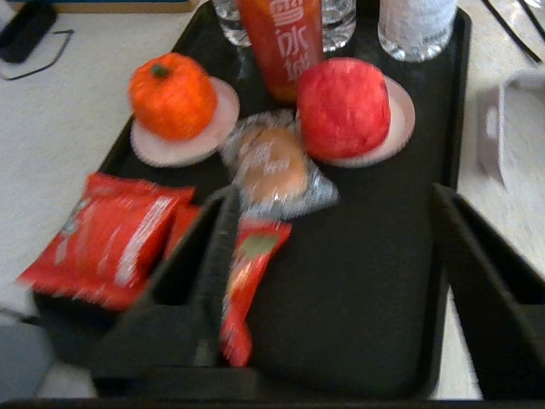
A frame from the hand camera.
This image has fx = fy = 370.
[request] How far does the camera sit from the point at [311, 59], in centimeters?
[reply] About 33.1 centimeters.
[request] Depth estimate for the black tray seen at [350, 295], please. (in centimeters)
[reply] About 27.3 centimeters.
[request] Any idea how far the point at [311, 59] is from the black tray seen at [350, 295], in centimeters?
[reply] About 21.0 centimeters.
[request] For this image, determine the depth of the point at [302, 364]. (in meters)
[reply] About 0.256 meters.
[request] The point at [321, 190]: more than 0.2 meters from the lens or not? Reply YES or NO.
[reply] YES.
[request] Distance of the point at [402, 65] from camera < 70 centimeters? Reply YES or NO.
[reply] YES.
